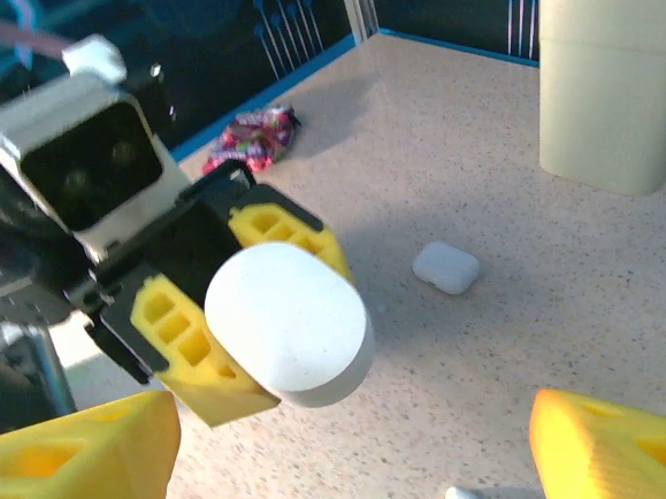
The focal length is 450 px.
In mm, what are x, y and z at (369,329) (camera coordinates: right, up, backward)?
(11, -24, -136)

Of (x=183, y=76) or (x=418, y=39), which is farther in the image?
(x=418, y=39)

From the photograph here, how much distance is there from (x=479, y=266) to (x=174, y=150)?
0.576 m

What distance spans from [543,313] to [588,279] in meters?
0.053

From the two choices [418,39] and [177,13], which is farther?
[418,39]

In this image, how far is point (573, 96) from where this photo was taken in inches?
15.56

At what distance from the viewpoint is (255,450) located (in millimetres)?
373

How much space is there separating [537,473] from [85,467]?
0.322 meters

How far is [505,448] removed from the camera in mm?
319

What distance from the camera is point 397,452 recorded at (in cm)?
34.0

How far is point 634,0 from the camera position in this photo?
0.309 meters

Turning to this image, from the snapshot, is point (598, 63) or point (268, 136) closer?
point (598, 63)

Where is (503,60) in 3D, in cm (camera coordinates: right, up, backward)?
(26.2, 29.1, -67.9)

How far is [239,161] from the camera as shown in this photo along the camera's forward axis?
0.216 meters

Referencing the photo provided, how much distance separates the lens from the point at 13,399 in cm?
44.0

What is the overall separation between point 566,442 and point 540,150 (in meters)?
0.466

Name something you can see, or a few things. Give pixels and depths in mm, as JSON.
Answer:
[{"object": "smaller white case", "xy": [445, 268], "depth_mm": 416}, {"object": "knife block", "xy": [621, 82], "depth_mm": 356}]

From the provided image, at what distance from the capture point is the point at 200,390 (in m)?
0.146
